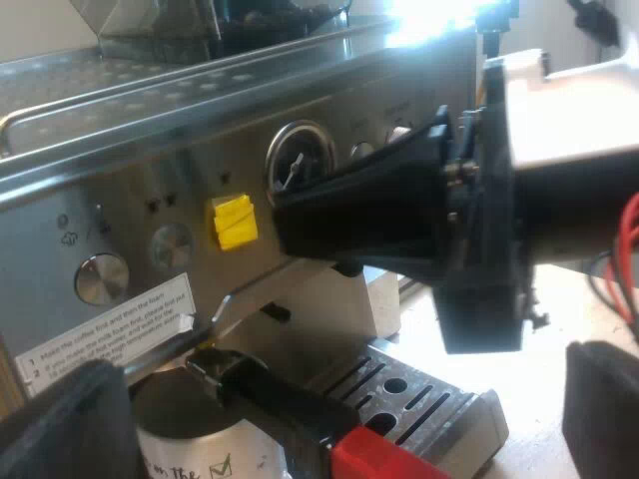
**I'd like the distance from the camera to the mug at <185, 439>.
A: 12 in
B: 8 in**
A

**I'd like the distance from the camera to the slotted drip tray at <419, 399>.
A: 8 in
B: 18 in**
B

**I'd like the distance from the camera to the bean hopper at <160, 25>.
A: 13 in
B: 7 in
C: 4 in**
A

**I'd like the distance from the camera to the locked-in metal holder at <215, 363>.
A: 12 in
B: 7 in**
A

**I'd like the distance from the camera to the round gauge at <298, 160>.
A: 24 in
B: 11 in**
B

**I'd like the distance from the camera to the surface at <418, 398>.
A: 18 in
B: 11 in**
A

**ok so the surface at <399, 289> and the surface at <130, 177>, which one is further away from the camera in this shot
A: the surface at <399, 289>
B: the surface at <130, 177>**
A

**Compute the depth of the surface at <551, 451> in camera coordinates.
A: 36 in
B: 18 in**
B

